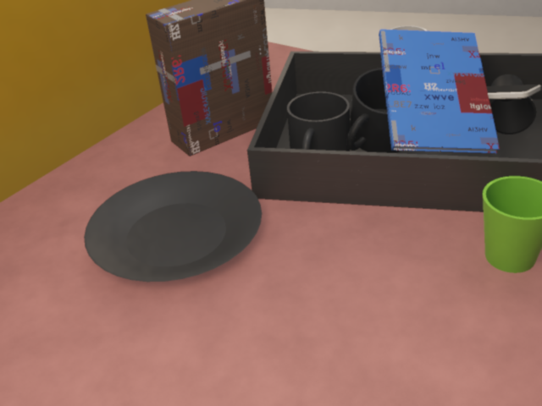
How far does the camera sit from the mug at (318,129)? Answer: About 0.841 m.
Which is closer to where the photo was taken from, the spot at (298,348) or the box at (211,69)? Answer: The spot at (298,348).
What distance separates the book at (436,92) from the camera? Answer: About 0.834 m.
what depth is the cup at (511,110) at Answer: About 0.948 m.
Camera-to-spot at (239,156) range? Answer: About 0.932 m.
